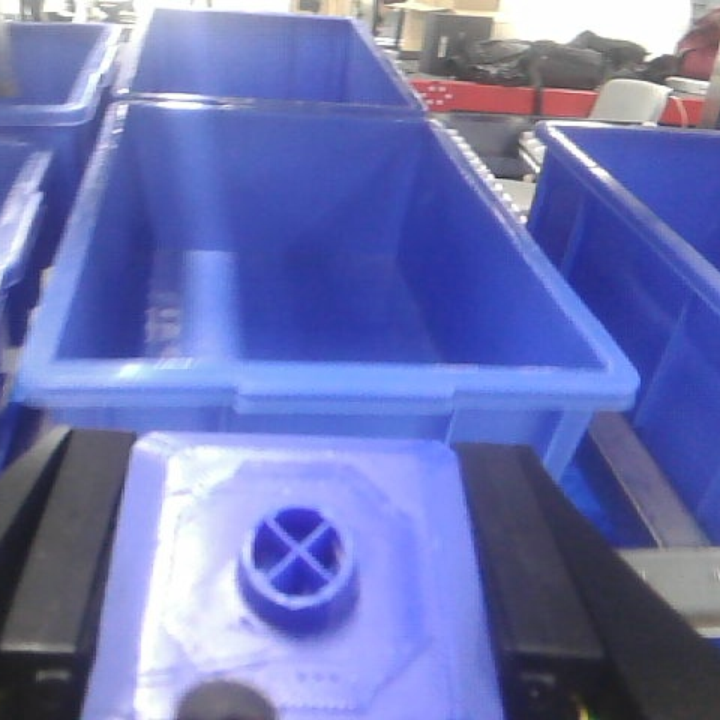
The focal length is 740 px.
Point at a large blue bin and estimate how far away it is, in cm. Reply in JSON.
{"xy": [273, 270], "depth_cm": 80.7}
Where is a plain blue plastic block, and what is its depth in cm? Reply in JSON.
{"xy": [296, 569], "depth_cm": 8.3}
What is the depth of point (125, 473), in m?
0.10
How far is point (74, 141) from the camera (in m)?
0.66
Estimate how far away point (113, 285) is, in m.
0.58
